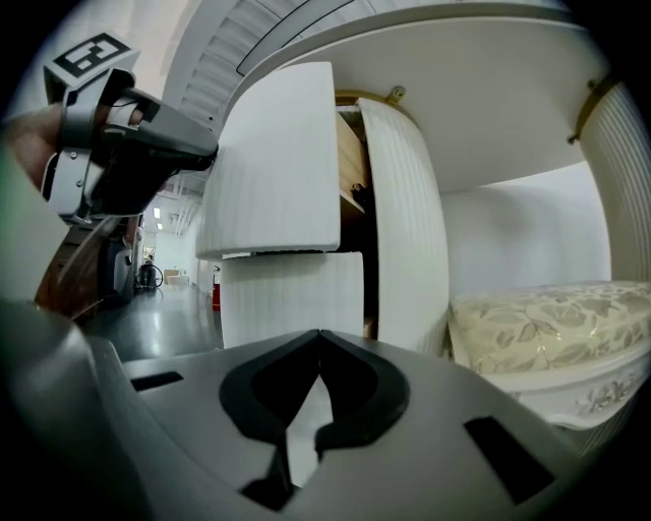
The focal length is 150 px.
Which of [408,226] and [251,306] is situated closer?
[251,306]

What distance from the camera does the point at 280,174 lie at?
9.2 cm

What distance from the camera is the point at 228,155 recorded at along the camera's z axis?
0.364 ft

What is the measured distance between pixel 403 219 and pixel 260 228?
0.448ft

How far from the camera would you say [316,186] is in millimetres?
87

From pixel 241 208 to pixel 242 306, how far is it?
0.281 ft

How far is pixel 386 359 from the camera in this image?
6.2 centimetres

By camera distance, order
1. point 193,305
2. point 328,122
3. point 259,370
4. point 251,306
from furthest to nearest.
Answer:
point 193,305
point 251,306
point 328,122
point 259,370

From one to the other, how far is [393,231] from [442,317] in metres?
0.144

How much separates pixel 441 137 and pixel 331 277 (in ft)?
1.211

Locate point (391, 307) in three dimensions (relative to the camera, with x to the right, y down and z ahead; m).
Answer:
(0.063, 0.048, 0.134)

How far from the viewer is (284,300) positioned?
0.382ft

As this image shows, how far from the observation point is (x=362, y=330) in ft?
0.346

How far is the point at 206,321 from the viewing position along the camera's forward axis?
115.3 centimetres

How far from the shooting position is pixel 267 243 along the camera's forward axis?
91mm

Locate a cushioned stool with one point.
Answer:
(549, 327)

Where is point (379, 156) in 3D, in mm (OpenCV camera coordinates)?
(63, -113, 150)

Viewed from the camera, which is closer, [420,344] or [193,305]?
[420,344]
